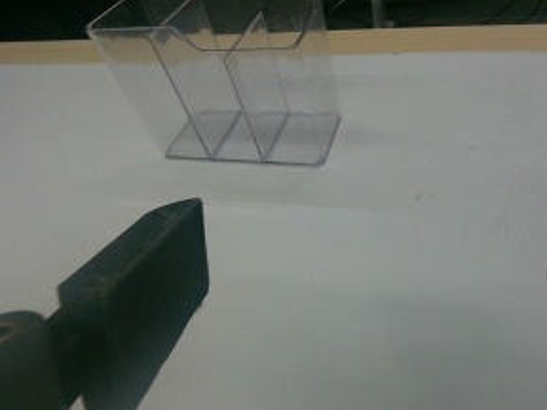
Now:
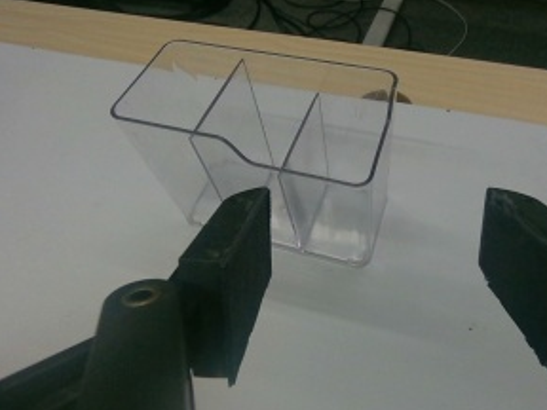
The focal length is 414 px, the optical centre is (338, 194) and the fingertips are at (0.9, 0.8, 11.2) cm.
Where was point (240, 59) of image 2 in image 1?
out of view
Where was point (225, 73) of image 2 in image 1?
out of view
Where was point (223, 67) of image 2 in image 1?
[182, 1]
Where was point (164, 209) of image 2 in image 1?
[145, 152]
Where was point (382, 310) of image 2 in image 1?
[337, 195]
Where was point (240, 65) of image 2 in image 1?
out of view
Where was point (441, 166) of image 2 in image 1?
[391, 91]
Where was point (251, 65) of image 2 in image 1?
out of view
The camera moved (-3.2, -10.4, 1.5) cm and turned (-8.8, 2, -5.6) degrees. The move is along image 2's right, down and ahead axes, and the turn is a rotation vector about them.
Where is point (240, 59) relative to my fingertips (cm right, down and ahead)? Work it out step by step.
In image 1: out of view, so can't triangulate
Estimated depth: about 21.9 cm
Right of the camera = (x - centre x) * depth / focal length = (240 - 338) * 21.9 / 414 = -5.2 cm
Down from the camera = (y - centre y) * depth / focal length = (59 - 194) * 21.9 / 414 = -7.1 cm
From the fingertips = (right, down, depth) - fingertips = (-5.2, -7.1, 21.9) - (0.9, 0.8, 11.2) = (-6.1, -7.9, 10.7) cm
Between the fingers? no
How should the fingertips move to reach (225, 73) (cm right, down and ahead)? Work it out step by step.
In image 1: out of view, so can't triangulate
Estimated depth: about 23.0 cm
Right of the camera = (x - centre x) * depth / focal length = (225 - 338) * 23.0 / 414 = -6.3 cm
Down from the camera = (y - centre y) * depth / focal length = (73 - 194) * 23.0 / 414 = -6.7 cm
From the fingertips = (right, down, depth) - fingertips = (-6.3, -6.7, 23.0) - (0.9, 0.8, 11.2) = (-7.2, -7.5, 11.8) cm
Between the fingers? no
